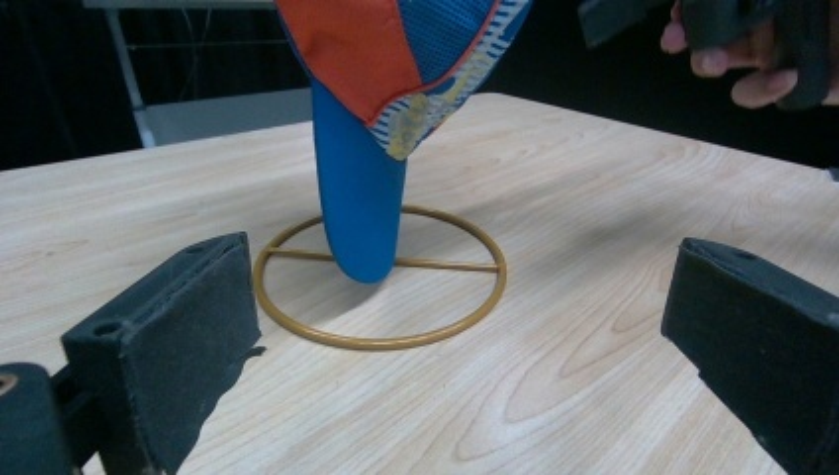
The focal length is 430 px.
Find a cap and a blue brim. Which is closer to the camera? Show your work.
Cap: pixel (396, 56), depth ≈ 16.8 cm
Blue brim: pixel (359, 173), depth ≈ 20.8 cm
Comparison: 16.8 < 20.8
Closer to the camera: cap
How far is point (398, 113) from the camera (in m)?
0.188
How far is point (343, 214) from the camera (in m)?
0.215
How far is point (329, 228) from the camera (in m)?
0.217
